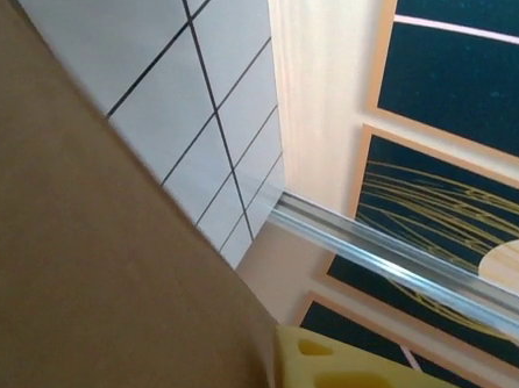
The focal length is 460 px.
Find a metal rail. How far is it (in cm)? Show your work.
Pixel: (393, 259)
Opposite edges: (443, 304), (460, 269)
Apparent span = √((460 − 443)² + (304 − 269)²) = 39 px
Physical span ≈ 5.3 cm
Distance from the camera = focal length × physical span ÷ apparent span = 460 × 5.3 ÷ 39 = 62.5 cm
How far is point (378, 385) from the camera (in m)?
0.069
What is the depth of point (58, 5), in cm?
21.7
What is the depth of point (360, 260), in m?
0.659
